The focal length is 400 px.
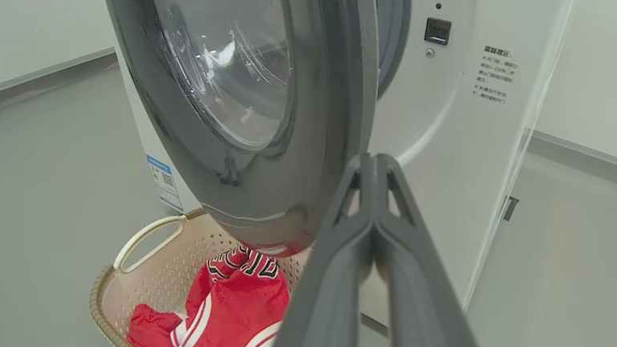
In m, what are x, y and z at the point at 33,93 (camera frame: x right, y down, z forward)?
(-0.730, -0.215, 1.141)

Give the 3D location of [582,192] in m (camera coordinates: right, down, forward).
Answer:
(0.587, 0.042, 0.788)

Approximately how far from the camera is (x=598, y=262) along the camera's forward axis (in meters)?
0.633

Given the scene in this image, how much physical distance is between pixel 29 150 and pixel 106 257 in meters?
0.409

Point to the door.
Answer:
(319, 39)

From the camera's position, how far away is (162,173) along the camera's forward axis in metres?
0.660

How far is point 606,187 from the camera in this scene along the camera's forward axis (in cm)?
79.9

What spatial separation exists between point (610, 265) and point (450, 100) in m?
0.557

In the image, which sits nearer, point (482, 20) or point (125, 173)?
point (482, 20)

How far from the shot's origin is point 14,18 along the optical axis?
3.115ft

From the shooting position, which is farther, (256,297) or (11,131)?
(11,131)

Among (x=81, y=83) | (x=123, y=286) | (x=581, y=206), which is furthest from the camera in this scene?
(x=81, y=83)

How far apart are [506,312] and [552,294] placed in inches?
3.74

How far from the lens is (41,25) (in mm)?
988

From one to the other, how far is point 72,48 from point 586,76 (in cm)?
119.2

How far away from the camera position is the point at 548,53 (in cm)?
25.9

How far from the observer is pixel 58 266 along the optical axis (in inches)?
25.22

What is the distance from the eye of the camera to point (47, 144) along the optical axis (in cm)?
92.1
